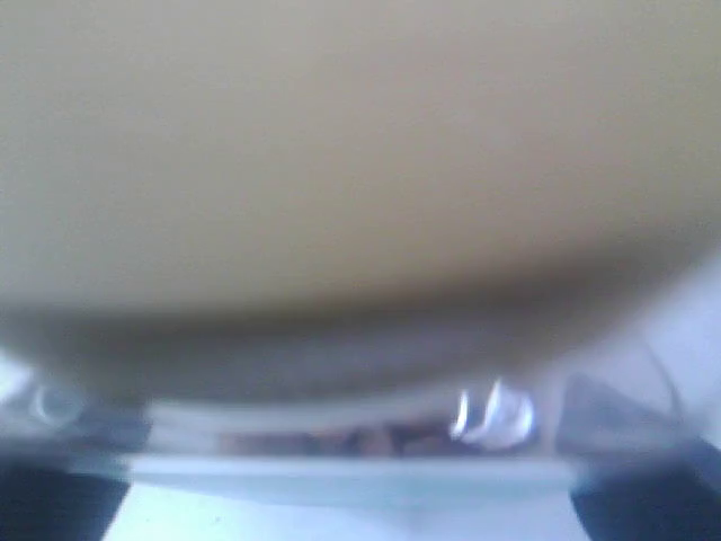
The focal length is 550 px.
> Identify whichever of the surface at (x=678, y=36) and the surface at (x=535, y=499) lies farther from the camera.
The surface at (x=678, y=36).
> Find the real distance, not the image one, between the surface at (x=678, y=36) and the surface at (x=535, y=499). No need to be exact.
168 millimetres
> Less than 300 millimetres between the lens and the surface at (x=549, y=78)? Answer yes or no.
Yes
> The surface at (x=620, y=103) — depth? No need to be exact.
The depth is 191 millimetres.
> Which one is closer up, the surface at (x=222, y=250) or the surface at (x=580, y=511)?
That would be the surface at (x=580, y=511).
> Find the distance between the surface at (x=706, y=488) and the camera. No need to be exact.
I'd estimate 74 millimetres.
